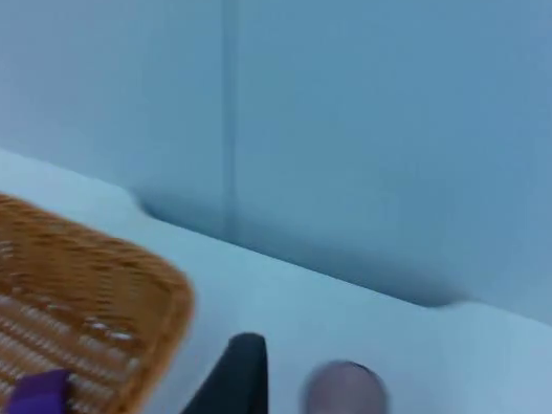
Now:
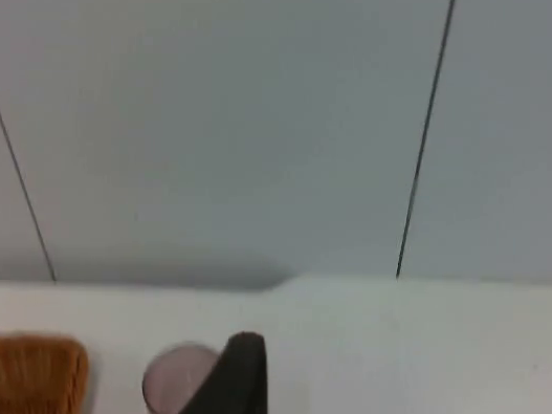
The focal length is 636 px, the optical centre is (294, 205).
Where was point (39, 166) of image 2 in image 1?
[252, 132]
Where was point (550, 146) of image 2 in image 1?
out of view
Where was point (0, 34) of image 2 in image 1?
[253, 3]
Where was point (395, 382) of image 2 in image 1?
out of view
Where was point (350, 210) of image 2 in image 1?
out of view
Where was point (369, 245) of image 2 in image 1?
out of view
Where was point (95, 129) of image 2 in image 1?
[317, 113]
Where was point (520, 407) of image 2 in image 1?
out of view
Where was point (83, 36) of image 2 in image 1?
[335, 23]
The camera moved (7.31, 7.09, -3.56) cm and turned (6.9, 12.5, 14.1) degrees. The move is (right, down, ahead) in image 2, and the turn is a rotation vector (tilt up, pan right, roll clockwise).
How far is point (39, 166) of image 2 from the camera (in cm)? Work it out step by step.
Match in image 1: (252, 132)
Lens distortion: small
Without the rotation = (252, 132) rotated by (-6.9, -12.5, -14.1) degrees = (102, 237)
Shift in y = 237 - 166 = 71 px
Pixels from centre = 237 - 205 = 32 px
Depth = (focal length * move down - pixels from centre * move ahead) / shift = (636 * 7.09 - 32 * (-3.56)) / 71 = (4509.24 - (-113.92)) / 71 = 4623.16 / 71 = 65.1 cm
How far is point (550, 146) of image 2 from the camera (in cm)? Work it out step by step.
Match in image 1: out of view, so can't triangulate
Depth: about 61.2 cm
